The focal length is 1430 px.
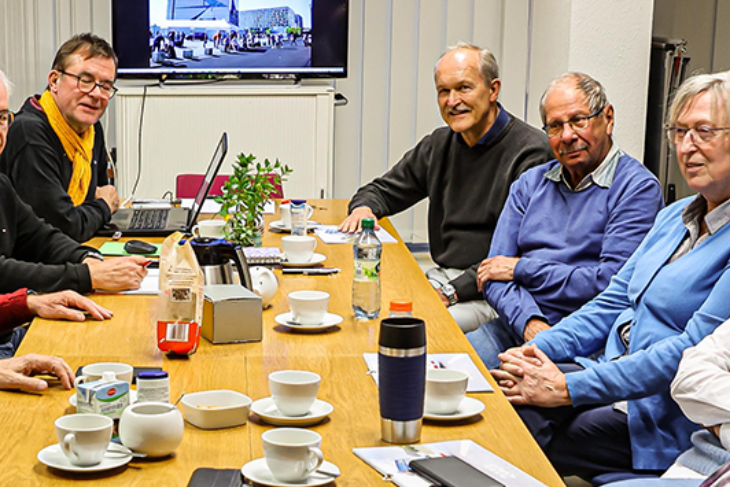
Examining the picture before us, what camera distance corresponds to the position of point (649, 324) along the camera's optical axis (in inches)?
125

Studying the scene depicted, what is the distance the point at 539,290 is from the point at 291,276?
0.74m

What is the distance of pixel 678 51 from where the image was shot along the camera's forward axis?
6593mm

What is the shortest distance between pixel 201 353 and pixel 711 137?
3.89 ft

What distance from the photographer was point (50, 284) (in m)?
3.52

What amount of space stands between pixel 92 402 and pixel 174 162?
4529mm

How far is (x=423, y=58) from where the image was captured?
22.9 ft

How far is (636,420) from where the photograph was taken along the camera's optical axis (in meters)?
3.06

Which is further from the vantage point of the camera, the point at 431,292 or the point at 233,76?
the point at 233,76

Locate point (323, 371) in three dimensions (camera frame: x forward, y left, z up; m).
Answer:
(2.66, 0.08, -0.24)

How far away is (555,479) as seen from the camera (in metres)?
2.07

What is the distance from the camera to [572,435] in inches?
128

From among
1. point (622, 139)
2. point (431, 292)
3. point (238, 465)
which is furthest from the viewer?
point (622, 139)

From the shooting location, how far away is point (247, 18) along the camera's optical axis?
667 centimetres

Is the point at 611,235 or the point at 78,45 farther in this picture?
the point at 78,45

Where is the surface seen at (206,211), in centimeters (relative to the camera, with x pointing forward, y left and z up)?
(468, 52, 10)

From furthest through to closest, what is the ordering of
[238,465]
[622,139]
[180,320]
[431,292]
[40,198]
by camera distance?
[622,139], [40,198], [431,292], [180,320], [238,465]

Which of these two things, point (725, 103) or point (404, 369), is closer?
point (404, 369)

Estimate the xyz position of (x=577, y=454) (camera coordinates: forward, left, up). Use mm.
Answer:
(3249, -473, -476)

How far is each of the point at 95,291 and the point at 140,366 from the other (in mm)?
936

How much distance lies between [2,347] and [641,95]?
10.4 ft

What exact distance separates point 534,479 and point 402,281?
4.86 ft

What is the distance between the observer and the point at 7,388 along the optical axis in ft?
8.19
